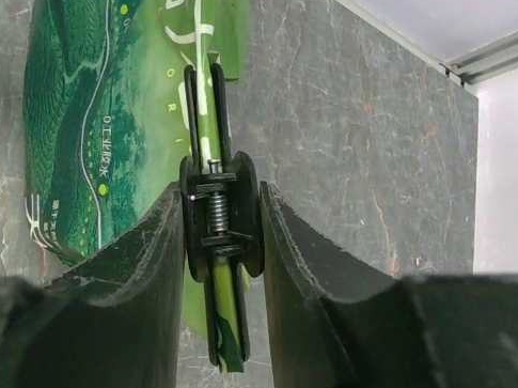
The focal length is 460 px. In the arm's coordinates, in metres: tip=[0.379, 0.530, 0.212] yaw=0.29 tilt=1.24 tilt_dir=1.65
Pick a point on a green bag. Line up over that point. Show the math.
Green bag: at (142, 5)
Where the gripper would land: (223, 194)
Offset right in the picture ~ -0.016 m
Offset up in the picture ~ 0.090 m
Picture right, in the arm's axes = (cos(yaw), sin(yaw)) = (cos(0.29), sin(0.29)) = (0.958, 0.286)
Picture up, in the arm's axes = (-sin(yaw), cos(yaw)) = (-0.286, 0.958)
Move = offset right * picture right + offset up * picture up = -0.016 * (0.958, 0.286) + 0.090 * (-0.286, 0.958) = (-0.041, 0.082) m
Goal = tip + move = (0.379, 0.530) + (-0.041, 0.082) = (0.338, 0.612) m
Distance to move = sqrt((-0.041)**2 + 0.082**2) = 0.092 m
Lined up before moving (within 0.02 m)? 0.092 >= 0.02, so no
